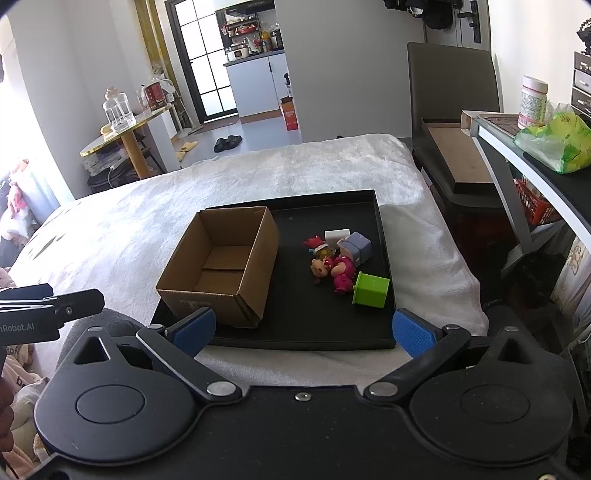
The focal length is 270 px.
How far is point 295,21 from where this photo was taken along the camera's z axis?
1182 millimetres

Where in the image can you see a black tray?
[295, 332]

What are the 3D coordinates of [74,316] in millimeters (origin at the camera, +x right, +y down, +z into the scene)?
(-147, 47, 127)

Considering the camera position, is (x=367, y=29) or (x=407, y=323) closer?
(x=407, y=323)

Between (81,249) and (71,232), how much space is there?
9.02 inches

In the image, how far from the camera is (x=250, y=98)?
8.190 ft

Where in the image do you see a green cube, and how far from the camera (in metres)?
(371,290), 0.357 metres

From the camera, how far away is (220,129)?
2.69 m

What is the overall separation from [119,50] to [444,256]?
211.0 centimetres

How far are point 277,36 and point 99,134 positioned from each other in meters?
1.92

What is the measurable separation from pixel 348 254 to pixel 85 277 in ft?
2.22

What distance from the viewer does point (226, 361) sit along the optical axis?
0.35m

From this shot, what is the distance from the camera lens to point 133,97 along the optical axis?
141.0 centimetres

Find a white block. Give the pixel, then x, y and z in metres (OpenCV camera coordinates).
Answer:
(337, 233), at (0.056, -0.015, 0.459)

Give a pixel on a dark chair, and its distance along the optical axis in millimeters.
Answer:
(454,111), 760 millimeters

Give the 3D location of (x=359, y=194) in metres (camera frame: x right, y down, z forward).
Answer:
(0.113, -0.099, 0.546)

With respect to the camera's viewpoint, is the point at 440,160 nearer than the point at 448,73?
Yes

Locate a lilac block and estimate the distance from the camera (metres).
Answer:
(356, 246), 0.424 metres

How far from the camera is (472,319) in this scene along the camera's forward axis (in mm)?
323

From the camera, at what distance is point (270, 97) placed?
8.142 ft

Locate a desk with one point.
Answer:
(535, 166)

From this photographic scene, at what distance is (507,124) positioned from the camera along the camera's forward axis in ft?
1.00

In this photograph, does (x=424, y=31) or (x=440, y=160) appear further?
(x=424, y=31)
